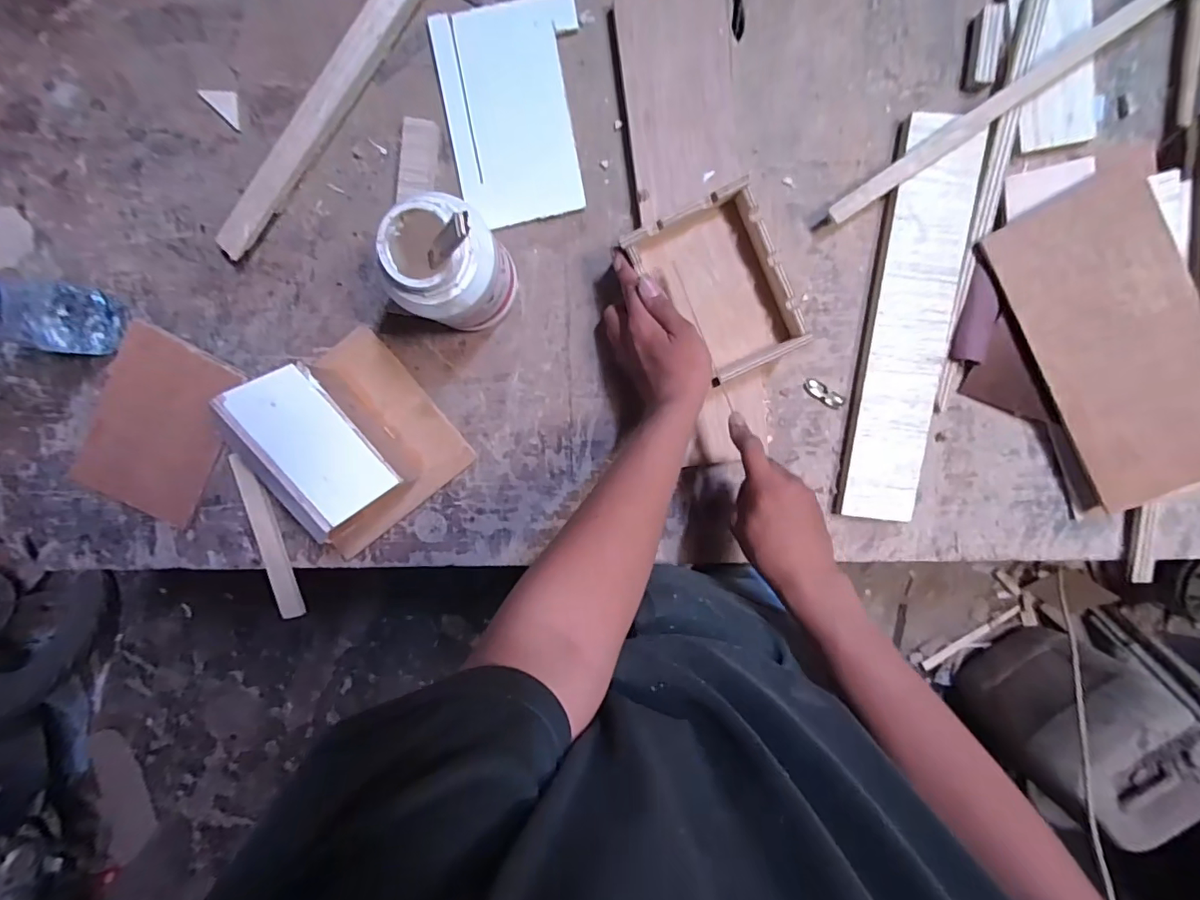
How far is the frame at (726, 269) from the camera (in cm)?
49.3
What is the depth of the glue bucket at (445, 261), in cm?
45.9
